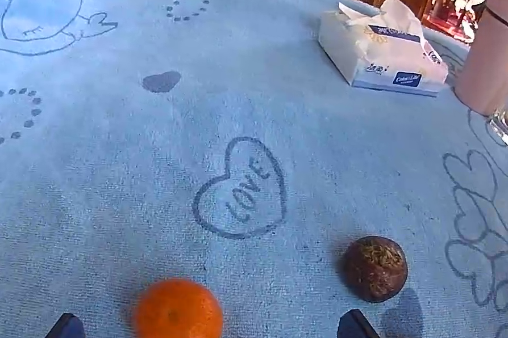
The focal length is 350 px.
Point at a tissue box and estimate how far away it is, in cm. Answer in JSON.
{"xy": [382, 53], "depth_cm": 27.7}
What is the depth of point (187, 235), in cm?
19.4
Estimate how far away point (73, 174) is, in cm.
21.1
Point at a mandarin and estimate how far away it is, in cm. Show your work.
Position in the image: (179, 322)
Edge pixels: (132, 316), (222, 329)
Span in pixels = √((222 − 132)² + (329 − 316)²) = 91 px
Real span ≈ 3.9 cm
Depth = focal length × real span ÷ span in pixels = 350 × 3.9 ÷ 91 = 15.0 cm
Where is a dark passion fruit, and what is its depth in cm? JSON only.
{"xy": [375, 268], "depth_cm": 16.9}
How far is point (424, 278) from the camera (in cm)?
19.0
